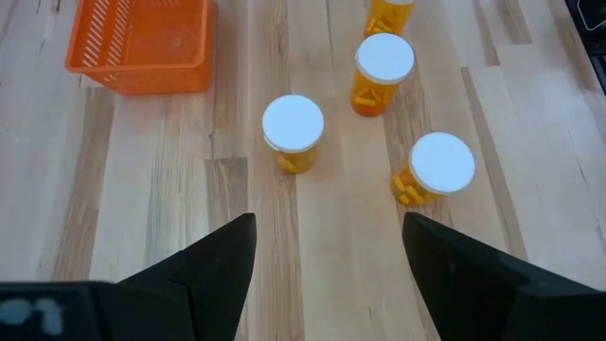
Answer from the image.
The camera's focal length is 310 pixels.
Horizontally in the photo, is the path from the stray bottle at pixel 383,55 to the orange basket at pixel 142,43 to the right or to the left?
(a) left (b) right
(a) left
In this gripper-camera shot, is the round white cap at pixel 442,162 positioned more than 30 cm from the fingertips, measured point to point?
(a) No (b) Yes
(a) No
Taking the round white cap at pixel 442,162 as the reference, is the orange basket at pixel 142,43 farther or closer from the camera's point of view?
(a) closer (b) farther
(b) farther
